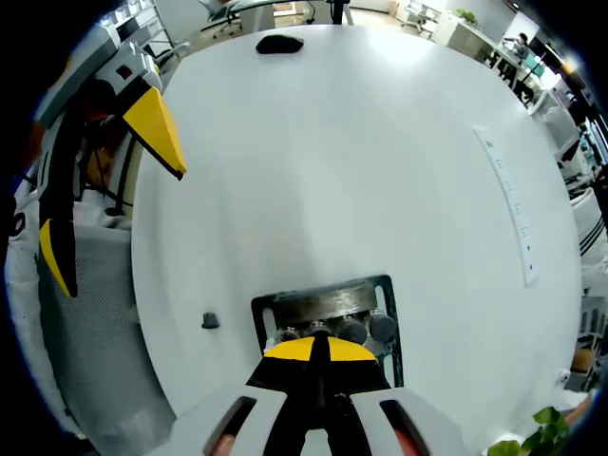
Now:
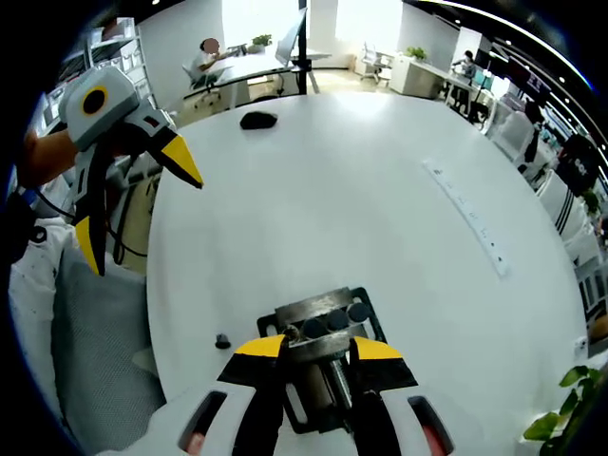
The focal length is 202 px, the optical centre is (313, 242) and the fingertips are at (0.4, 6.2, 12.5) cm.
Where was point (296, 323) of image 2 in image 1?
[300, 324]
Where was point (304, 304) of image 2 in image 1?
[312, 301]
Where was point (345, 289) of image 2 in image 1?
[367, 284]
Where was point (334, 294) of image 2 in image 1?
[354, 290]
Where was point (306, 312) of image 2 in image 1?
[313, 312]
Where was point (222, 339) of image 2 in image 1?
[211, 320]
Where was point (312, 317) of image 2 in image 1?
[320, 320]
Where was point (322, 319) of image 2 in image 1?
[334, 329]
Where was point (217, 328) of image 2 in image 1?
[206, 306]
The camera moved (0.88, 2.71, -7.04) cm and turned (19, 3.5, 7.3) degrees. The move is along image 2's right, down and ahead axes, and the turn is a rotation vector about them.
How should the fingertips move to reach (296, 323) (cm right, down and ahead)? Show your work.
Same point in image 1: (300, 324)
Lens distortion: small
Corrected for the turn = (300, 324) rotated by (-19, -3.5, -7.3) degrees = (301, 421)
Parallax in y = 421 − 323 = 98 px
Pixels from centre = 421 − 242 = 179 px
Depth = (focal length × move down − pixels from centre × move ahead) / parallax = (202 × 2.71 − 179 × (-7.04)) / 98 = (547.42 − (-1260.16)) / 98 = 1807.58 / 98 = 18.4 cm
Right of the camera ≈ -1.6 cm
Down from the camera ≈ 7.9 cm
From the fingertips = (right, down, depth) − fingertips = (-1.6, 7.9, 18.4) − (0.4, 6.2, 12.5) = (-2.0, 1.7, 5.9) cm
Between the fingers? no
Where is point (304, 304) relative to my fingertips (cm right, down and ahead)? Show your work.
Same point in image 1: (312, 301)
Lens distortion: small
Corrected for the turn = (312, 301) rotated by (-19, -3.5, -7.3) degrees = (312, 385)
Parallax in y = 385 − 304 = 81 px
Pixels from centre = 385 − 242 = 143 px
Depth = (focal length × move down − pixels from centre × move ahead) / parallax = (202 × 2.71 − 143 × (-7.04)) / 81 = (547.42 − (-1006.72)) / 81 = 1554.14 / 81 = 19.2 cm
Right of the camera ≈ -0.9 cm
Down from the camera ≈ 6.2 cm
From the fingertips = (right, down, depth) − fingertips = (-0.9, 6.2, 19.2) − (0.4, 6.2, 12.5) = (-1.3, 0.0, 6.7) cm
Between the fingers? no
